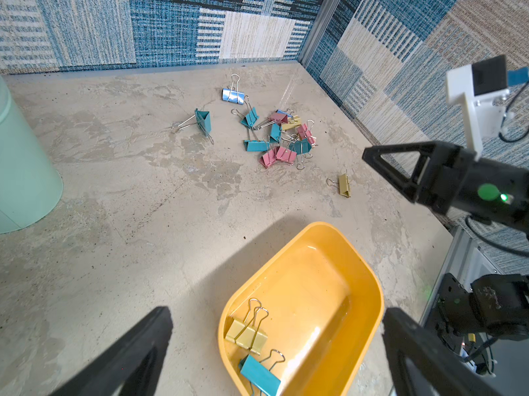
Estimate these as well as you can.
[request] Is the yellow binder clip at pixel column 246, row 334 situated farther than 20 cm from the tips of the gripper's fingers, straight-line?
[a] No [b] Yes
[reply] [b]
[request] Does the yellow-orange storage box at pixel column 367, row 280 appear to the left or to the right of the yellow binder clip at pixel column 246, row 334 in the frame?
[a] left [b] right
[reply] [b]
[request] Moving forward 8.2 cm, would the gripper's fingertips stop short of the yellow-orange storage box at pixel column 367, row 280?
[a] Yes [b] No
[reply] [a]
